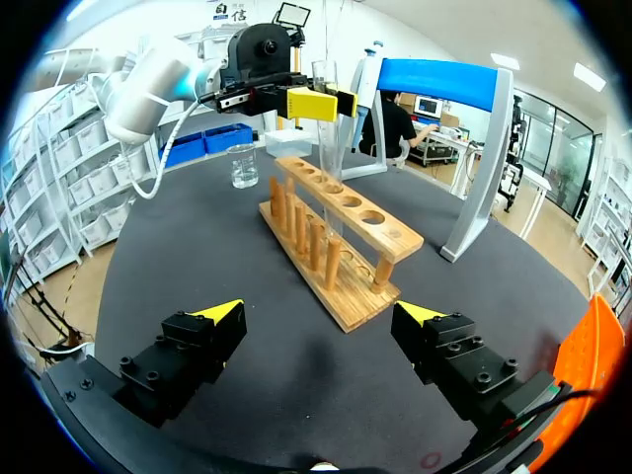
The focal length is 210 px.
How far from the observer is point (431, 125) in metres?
1.511

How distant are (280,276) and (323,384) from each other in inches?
5.00

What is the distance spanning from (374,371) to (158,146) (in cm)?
209.0

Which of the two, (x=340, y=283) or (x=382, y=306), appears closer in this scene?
(x=382, y=306)

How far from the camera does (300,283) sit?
0.220m

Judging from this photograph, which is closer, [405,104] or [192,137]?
[192,137]

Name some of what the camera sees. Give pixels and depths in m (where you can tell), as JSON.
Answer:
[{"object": "white box", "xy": [284, 143], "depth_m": 0.531}, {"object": "rack", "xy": [336, 231]}, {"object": "glass beaker", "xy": [244, 164]}]

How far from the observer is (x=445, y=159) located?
10.273 ft

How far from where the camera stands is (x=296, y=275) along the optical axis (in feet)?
0.757

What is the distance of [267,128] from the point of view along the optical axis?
2067 mm

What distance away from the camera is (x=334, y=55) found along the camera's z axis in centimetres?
197.0

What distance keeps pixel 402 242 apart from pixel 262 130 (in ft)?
7.909

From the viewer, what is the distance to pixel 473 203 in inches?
8.11

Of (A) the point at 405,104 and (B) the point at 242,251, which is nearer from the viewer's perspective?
(B) the point at 242,251

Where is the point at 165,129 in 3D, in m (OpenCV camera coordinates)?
(-1.599, -1.043, 1.520)

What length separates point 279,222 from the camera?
0.278 metres

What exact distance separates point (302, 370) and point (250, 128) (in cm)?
181.7

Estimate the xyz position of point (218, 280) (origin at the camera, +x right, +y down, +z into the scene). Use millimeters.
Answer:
(-118, 58, 218)
